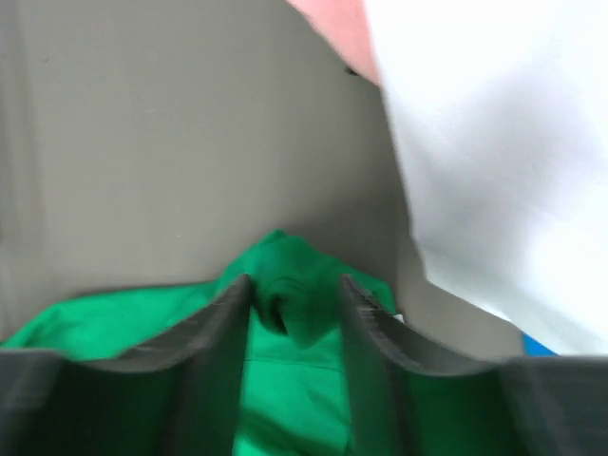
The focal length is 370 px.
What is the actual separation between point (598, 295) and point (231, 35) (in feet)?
0.697

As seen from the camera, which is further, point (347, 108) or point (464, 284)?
point (347, 108)

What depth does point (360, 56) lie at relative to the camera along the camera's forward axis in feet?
0.466

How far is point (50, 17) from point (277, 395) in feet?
1.088

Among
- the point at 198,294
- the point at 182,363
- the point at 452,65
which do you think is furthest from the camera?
the point at 198,294

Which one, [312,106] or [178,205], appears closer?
[312,106]

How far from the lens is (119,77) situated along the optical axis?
0.263 meters

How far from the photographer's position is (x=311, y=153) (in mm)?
202

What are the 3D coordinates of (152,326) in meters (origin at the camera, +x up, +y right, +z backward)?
(-0.071, -0.113, -0.275)

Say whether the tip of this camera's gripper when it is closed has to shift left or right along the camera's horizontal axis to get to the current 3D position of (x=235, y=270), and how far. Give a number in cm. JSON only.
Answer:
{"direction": "left", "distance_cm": 3.9}

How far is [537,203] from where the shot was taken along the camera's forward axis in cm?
9.1

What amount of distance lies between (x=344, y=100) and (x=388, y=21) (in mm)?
92

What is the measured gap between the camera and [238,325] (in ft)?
0.351

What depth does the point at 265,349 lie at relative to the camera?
0.229 meters

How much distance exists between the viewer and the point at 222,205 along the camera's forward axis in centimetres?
23.5

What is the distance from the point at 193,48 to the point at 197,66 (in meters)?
0.011

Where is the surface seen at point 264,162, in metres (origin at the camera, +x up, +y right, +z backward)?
(0.040, -0.023, -0.216)

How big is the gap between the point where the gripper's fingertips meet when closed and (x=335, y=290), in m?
0.019

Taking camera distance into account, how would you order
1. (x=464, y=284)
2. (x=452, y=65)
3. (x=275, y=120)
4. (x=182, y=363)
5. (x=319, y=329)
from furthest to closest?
(x=275, y=120)
(x=319, y=329)
(x=464, y=284)
(x=452, y=65)
(x=182, y=363)

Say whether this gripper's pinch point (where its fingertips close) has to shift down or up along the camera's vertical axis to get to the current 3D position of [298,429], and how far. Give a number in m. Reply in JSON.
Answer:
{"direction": "down", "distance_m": 0.101}

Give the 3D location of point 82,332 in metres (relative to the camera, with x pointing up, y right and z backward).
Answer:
(-0.086, -0.190, -0.316)

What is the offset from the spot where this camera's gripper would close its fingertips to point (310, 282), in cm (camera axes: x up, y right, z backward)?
(-0.1, 0.6, -0.3)

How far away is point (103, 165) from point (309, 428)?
0.788 feet

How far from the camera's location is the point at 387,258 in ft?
0.624

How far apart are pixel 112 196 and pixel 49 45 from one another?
13.5cm

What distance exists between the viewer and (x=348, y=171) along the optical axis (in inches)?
7.60

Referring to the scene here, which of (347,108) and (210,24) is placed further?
(210,24)
